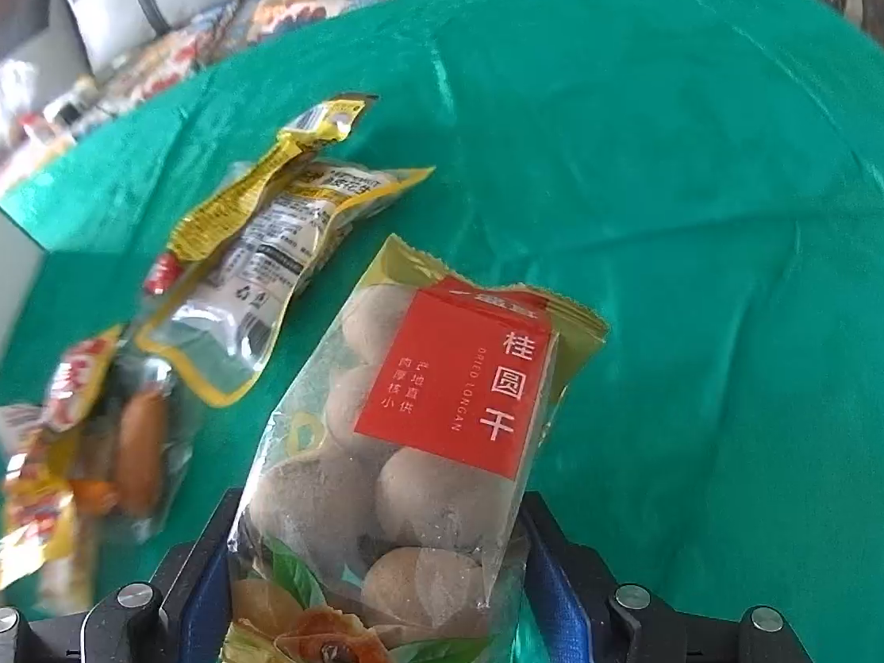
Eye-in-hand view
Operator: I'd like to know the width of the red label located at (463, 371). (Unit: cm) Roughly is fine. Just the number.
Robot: 3
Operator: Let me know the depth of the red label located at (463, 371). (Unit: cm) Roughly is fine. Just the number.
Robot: 10
